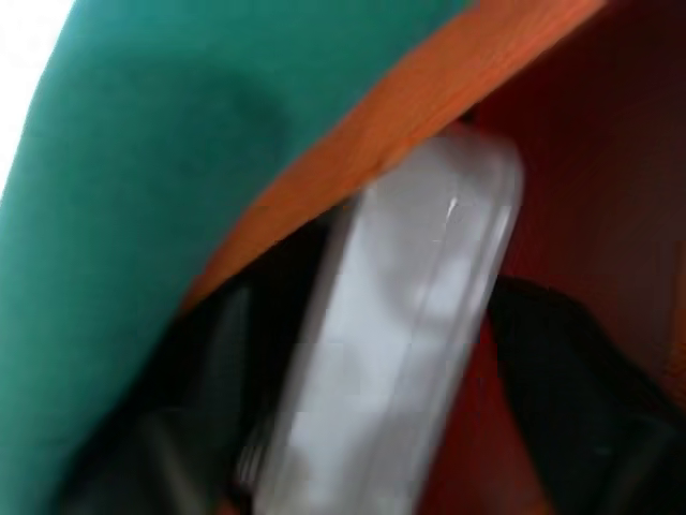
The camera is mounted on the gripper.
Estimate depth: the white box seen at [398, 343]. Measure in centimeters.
About 7.8 centimeters.
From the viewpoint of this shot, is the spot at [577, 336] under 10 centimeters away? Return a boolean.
True
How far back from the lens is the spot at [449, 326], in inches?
About 3.1 inches.
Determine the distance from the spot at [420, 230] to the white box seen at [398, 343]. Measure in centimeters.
About 2.1 centimeters.
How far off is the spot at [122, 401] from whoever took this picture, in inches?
About 2.4 inches.
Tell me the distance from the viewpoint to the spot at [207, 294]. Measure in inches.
About 2.7 inches.
